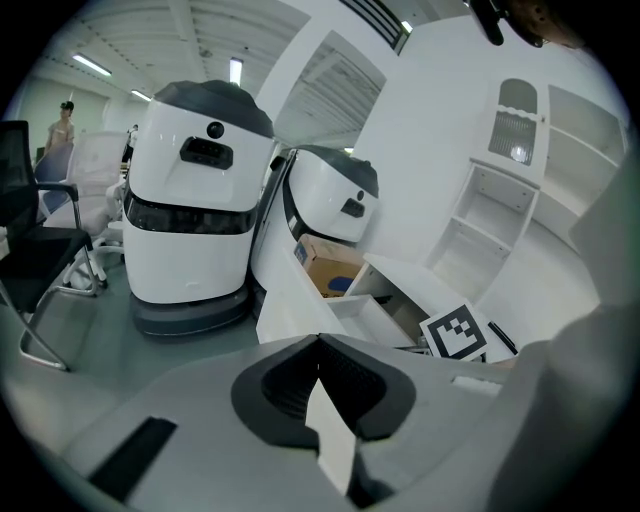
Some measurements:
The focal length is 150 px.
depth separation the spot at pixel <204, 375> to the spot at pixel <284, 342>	4.6 centimeters
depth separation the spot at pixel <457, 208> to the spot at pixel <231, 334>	23.1 centimeters
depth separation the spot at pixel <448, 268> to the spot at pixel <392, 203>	31.7 centimeters
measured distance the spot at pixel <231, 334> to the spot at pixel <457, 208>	120.0 centimeters
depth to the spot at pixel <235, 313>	71.9 centimeters
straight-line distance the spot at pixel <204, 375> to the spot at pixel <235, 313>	82.2 centimeters
